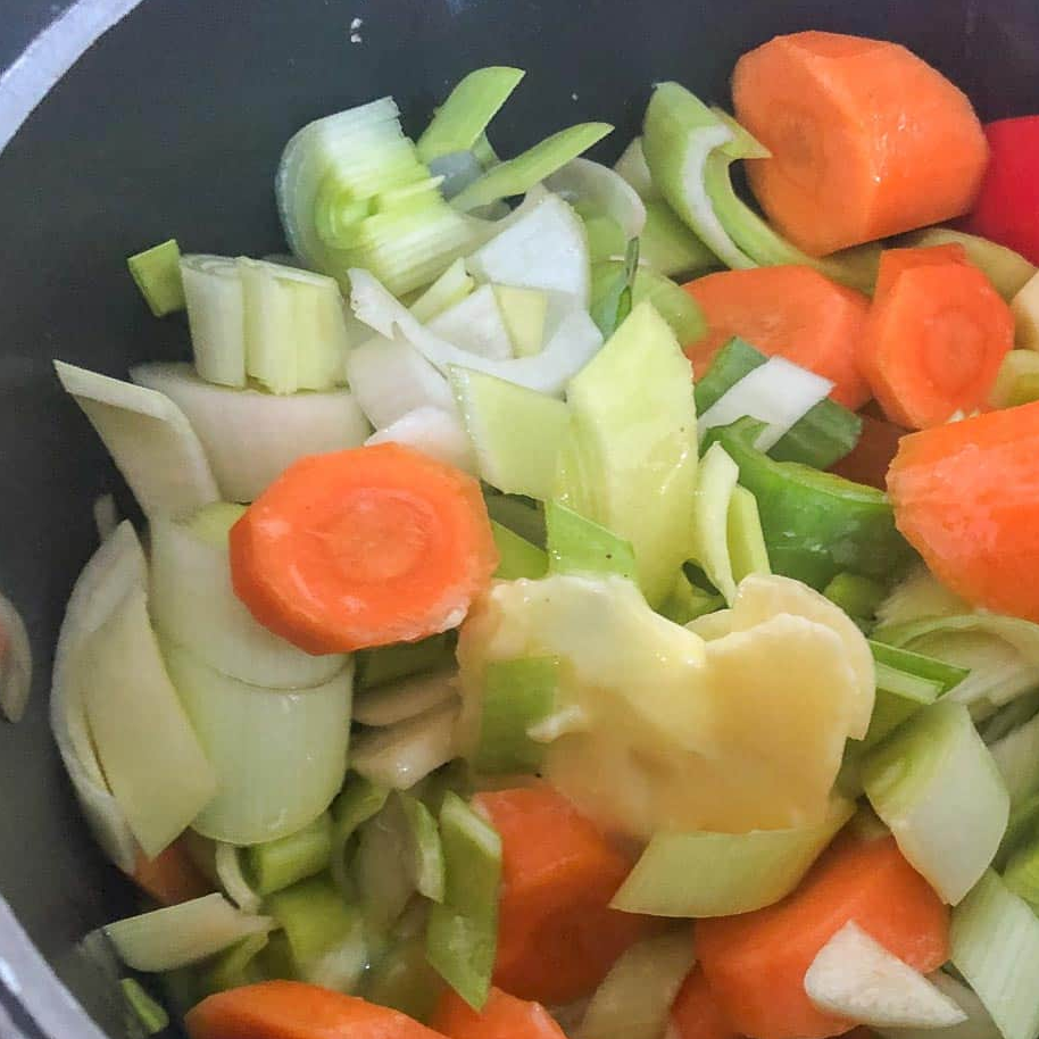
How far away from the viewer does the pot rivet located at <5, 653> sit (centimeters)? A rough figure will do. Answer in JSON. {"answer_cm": 20}
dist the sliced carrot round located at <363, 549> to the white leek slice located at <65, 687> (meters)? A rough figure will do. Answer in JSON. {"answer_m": 0.04}
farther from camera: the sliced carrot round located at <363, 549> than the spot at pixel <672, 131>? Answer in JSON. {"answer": false}
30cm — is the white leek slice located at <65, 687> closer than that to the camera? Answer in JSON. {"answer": true}
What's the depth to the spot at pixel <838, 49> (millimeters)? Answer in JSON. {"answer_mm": 269}
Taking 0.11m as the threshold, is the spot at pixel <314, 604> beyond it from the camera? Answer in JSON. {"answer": true}
